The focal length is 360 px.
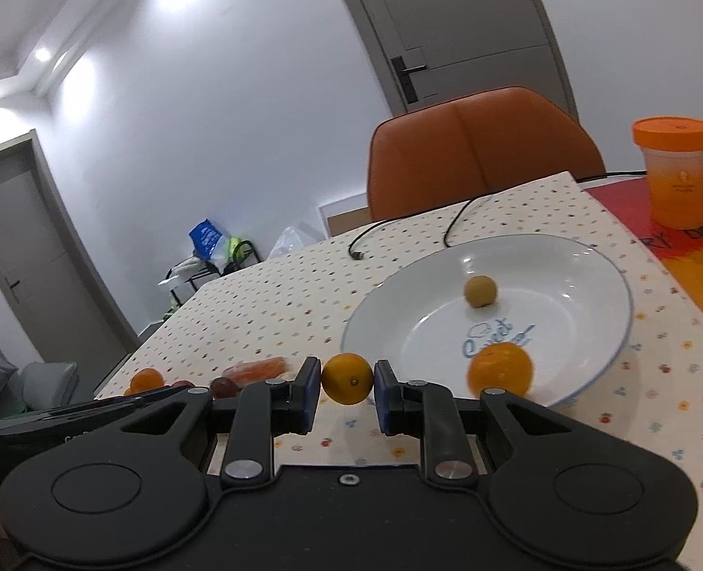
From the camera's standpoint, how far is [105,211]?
2.18 m

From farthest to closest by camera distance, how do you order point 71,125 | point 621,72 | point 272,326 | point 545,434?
point 71,125 → point 621,72 → point 272,326 → point 545,434

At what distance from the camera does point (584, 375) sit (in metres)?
0.16

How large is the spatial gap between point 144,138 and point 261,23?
40.72 inches

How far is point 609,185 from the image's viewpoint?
0.40m

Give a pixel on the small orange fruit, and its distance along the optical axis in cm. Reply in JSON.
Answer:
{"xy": [347, 378], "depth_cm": 13.2}

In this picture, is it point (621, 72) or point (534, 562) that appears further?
point (621, 72)

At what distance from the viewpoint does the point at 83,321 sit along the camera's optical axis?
7.195ft

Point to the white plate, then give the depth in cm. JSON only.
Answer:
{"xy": [593, 372], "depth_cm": 14.8}

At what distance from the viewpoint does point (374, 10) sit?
4.233 ft

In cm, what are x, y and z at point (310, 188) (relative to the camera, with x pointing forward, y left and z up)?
(181.4, 21.4, 50.7)

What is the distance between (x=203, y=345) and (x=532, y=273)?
1.284 feet

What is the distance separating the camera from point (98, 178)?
6.740 ft

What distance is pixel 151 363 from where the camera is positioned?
0.45m

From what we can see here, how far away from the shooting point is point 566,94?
127.9 cm

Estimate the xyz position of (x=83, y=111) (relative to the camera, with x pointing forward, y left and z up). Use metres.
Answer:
(1.795, 1.914, 1.236)

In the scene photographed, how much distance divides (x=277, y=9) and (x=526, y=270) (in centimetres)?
179.7

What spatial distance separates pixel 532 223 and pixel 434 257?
0.16 meters
